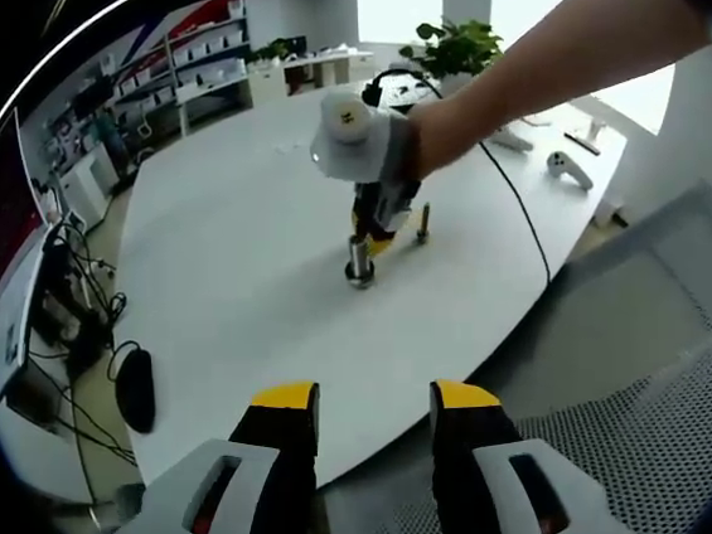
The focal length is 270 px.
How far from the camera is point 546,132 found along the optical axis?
676 mm

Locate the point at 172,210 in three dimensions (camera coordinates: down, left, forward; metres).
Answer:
(-0.124, 0.412, 0.485)

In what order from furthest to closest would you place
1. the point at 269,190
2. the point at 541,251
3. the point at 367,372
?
the point at 269,190 → the point at 541,251 → the point at 367,372

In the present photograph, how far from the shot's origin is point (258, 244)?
385mm

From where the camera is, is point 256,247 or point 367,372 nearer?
point 367,372

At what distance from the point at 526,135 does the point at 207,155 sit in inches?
38.49

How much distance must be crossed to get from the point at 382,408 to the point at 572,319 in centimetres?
26.1

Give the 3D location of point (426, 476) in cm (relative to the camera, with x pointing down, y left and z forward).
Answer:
(19.1, -6.1, 18.1)

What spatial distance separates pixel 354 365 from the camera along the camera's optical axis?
0.26 m

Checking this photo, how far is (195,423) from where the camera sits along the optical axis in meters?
0.22

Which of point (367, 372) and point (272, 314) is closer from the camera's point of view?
point (367, 372)

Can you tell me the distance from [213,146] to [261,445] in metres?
0.88

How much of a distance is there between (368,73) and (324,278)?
354.9 centimetres

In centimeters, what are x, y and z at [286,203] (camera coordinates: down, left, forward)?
(-11.0, 12.1, 44.5)

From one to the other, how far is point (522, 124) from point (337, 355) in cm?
96.1

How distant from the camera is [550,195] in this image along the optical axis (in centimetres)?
42.7

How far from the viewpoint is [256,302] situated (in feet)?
1.04

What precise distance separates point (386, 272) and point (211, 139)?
831 millimetres

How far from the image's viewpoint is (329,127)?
0.18 meters

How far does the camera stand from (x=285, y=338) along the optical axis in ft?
0.94

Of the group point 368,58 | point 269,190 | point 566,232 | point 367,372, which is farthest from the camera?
point 368,58

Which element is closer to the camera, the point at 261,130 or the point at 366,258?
the point at 366,258

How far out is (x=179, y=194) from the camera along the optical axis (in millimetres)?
527
